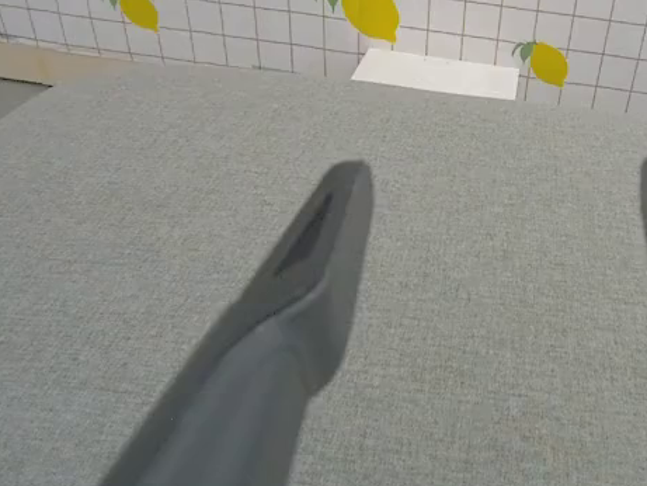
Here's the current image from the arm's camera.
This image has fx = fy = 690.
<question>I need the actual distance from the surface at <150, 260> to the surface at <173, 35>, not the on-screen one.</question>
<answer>81.5 centimetres</answer>
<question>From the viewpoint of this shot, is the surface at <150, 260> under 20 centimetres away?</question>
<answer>No</answer>
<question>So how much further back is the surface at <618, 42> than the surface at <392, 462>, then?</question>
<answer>61.5 centimetres</answer>
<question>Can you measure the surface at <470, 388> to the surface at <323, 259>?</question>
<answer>18.7 centimetres</answer>
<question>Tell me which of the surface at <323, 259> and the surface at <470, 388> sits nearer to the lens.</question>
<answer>The surface at <323, 259></answer>
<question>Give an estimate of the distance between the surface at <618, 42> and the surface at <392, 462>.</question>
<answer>79.8 centimetres</answer>
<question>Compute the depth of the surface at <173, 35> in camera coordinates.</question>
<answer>107.0 centimetres</answer>
